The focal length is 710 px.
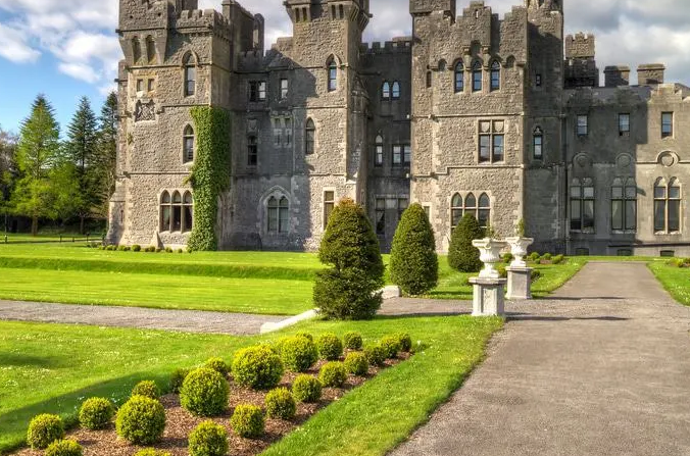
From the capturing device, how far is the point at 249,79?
49730 millimetres

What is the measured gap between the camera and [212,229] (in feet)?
154

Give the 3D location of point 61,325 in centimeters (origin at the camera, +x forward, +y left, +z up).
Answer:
(1798, 728, -251)

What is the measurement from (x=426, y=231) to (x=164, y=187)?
29.6 m

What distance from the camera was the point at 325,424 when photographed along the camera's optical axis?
31.2 feet

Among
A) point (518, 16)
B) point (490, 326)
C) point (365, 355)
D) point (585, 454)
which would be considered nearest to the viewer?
point (585, 454)

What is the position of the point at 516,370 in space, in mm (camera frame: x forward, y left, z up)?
(12790, -3043, -2528)

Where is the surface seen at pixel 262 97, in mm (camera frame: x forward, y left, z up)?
(49506, 5814, 9241)

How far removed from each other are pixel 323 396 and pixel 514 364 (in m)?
4.04

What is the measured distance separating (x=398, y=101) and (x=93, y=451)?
43.1 metres

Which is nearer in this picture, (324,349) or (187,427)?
(187,427)

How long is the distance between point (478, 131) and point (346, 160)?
8.66 m

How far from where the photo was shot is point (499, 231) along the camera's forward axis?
4366cm

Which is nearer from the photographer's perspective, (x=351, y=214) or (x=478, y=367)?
(x=478, y=367)

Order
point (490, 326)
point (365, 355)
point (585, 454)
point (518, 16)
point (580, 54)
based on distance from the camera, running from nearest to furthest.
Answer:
point (585, 454)
point (365, 355)
point (490, 326)
point (518, 16)
point (580, 54)

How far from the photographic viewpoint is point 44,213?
68.1 meters

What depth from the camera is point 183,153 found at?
48.5 meters

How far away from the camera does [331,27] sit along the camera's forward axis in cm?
4666

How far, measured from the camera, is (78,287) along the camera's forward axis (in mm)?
27755

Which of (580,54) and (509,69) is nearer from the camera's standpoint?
(509,69)

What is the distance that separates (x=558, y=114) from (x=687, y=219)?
985 cm

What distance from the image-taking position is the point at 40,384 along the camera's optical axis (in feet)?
38.5

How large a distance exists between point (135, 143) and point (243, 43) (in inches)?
439
